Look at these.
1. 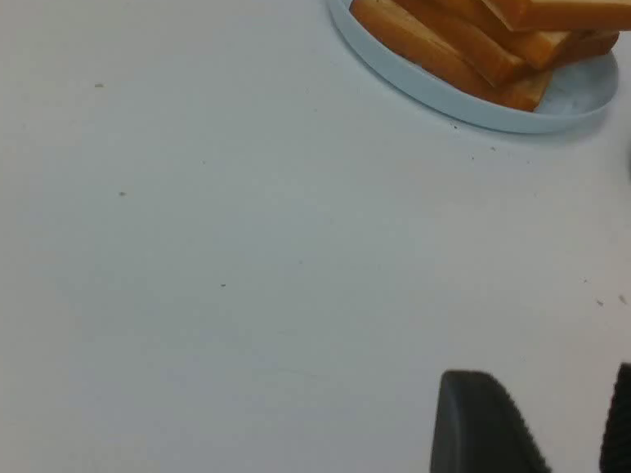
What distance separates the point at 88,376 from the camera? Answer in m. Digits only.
0.227

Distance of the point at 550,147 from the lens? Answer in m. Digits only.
0.409

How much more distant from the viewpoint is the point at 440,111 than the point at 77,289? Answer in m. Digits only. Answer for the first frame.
0.146

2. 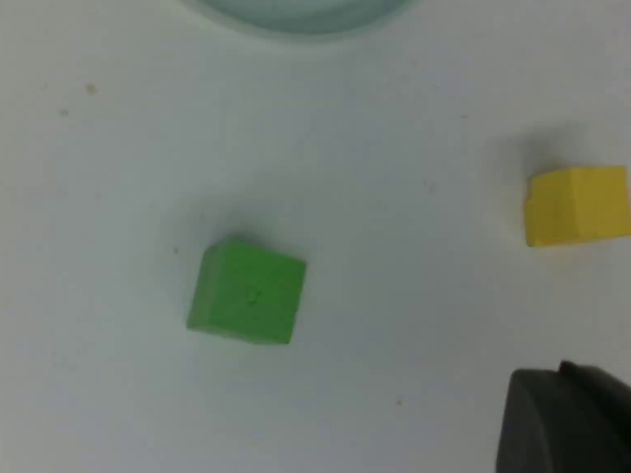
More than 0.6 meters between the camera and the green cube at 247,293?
no

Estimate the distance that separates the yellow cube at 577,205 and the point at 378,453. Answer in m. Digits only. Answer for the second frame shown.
0.149

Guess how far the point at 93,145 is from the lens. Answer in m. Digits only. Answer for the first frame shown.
0.295

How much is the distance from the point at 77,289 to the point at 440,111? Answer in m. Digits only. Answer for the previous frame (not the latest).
0.223

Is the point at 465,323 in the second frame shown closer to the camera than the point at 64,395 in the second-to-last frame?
no

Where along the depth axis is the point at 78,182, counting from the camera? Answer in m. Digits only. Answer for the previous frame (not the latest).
0.279

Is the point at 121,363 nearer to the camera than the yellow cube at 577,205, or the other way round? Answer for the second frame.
point at 121,363

